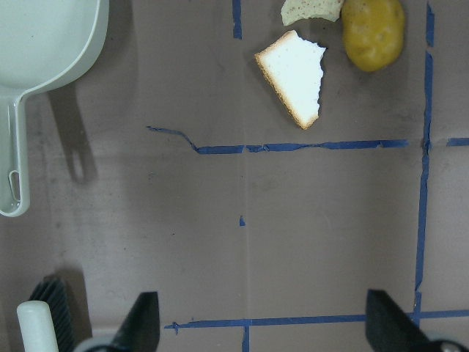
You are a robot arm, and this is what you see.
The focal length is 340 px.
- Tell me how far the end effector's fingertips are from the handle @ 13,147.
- roughly 33cm
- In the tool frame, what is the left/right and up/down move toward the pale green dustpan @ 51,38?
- left 24cm, up 20cm
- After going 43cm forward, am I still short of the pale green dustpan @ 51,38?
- nope
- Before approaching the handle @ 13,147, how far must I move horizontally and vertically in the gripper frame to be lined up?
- left 25cm, up 7cm
